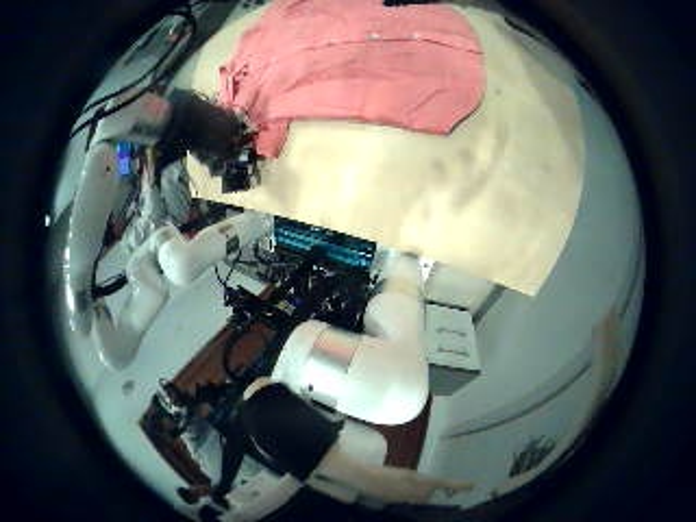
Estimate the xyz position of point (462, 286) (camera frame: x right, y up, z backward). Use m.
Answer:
(0.907, -0.226, -1.069)

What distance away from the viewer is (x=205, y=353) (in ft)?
3.370

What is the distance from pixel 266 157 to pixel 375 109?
0.276m

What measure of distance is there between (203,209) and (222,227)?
1.725 meters

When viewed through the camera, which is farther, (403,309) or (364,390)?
(403,309)

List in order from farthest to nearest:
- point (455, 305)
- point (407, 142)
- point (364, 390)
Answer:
point (455, 305) → point (407, 142) → point (364, 390)

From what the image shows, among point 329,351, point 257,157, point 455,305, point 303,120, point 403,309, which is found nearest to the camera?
point 329,351

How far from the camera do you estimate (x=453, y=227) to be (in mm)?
266

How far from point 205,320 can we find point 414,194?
2014mm

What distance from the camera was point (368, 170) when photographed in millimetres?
280

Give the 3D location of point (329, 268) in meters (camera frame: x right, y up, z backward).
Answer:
(-0.040, -0.037, -0.494)

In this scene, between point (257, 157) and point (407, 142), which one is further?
point (257, 157)

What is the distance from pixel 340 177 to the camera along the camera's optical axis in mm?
306

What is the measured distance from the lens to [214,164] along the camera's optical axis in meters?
0.258

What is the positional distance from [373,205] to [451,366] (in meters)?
1.007

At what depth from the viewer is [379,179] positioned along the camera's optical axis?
0.921 feet

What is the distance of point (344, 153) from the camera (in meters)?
0.279

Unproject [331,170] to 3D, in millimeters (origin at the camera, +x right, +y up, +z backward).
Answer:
(-22, 171, -305)

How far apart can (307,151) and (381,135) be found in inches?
6.00

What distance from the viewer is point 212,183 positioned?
46.1cm

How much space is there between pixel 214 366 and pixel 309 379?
1635 mm

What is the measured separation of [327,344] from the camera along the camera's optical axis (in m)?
0.153

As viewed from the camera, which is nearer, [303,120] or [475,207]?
[475,207]
